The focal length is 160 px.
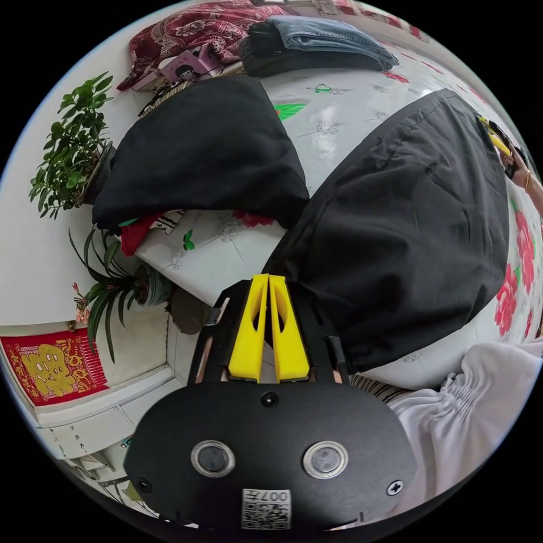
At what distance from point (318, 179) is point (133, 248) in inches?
12.97

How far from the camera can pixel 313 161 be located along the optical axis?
0.15 meters

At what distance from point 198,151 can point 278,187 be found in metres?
0.09

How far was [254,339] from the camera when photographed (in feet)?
0.24

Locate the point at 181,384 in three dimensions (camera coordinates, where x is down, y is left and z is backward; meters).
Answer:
(1.089, 0.924, -1.222)

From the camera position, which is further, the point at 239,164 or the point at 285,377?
the point at 239,164

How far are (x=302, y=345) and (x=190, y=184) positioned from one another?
16.6cm

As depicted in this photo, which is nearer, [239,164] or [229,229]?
[239,164]

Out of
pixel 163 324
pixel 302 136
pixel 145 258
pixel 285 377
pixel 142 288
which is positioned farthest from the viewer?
pixel 163 324

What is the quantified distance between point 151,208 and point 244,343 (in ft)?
0.54

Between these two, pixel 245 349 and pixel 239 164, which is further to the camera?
pixel 239 164

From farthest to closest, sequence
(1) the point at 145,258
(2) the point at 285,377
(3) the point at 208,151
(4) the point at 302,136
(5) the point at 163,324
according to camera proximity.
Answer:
(5) the point at 163,324
(1) the point at 145,258
(4) the point at 302,136
(3) the point at 208,151
(2) the point at 285,377

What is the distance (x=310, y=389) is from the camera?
0.159 ft

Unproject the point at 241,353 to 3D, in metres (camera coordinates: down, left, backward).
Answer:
(0.035, 0.014, -0.066)

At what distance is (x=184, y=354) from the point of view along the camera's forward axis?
112.8cm

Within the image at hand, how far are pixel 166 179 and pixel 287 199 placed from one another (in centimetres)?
12.4

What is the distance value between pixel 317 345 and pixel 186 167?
0.603 ft

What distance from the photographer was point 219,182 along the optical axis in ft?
0.43

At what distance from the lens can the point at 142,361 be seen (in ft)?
3.31

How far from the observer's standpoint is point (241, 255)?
0.545 ft

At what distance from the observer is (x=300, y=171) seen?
0.408 feet

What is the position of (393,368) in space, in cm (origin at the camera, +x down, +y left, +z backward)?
(9.2, -12.0, -11.6)

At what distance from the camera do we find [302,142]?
0.499ft
